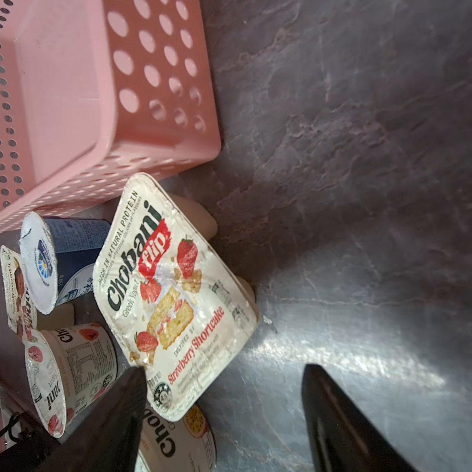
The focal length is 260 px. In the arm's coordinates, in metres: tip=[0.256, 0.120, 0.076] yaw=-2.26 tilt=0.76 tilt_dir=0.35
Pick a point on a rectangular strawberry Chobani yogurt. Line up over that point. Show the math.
Rectangular strawberry Chobani yogurt: at (174, 302)
Spot straight below the gripper: (297, 319)
Error right in the picture ≈ -0.052 m
Error up in the picture ≈ 0.009 m
Picture right, in the arm's axes = (cos(yaw), sin(yaw)) = (cos(-2.26), sin(-2.26)) = (-0.636, -0.772)
Picture up, in the arm's axes = (-sin(yaw), cos(yaw)) = (0.772, -0.636)
Move = error right · picture right + error up · picture up = -0.052 · (-0.636, -0.772) + 0.009 · (0.772, -0.636) = (0.040, 0.034) m
New position = tip + move = (0.256, 0.120) + (0.040, 0.034) = (0.296, 0.154) m
Distance to move = √(0.040² + 0.034²) = 0.052 m
Already lined up (within 0.02 m)? 0.052 ≥ 0.02, so no
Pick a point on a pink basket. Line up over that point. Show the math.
Pink basket: at (87, 81)
Spot straight below the gripper: (297, 319)
Error right in the picture ≈ -0.209 m
Error up in the picture ≈ 0.166 m
Picture right, in the arm's axes = (cos(yaw), sin(yaw)) = (cos(-2.26), sin(-2.26)) = (-0.636, -0.772)
Picture up, in the arm's axes = (-sin(yaw), cos(yaw)) = (0.772, -0.636)
Move = error right · picture right + error up · picture up = -0.209 · (-0.636, -0.772) + 0.166 · (0.772, -0.636) = (0.261, 0.056) m
New position = tip + move = (0.256, 0.120) + (0.261, 0.056) = (0.517, 0.176) m
Distance to move = √(0.261² + 0.056²) = 0.267 m
Already lined up (within 0.02 m)? 0.267 ≥ 0.02, so no
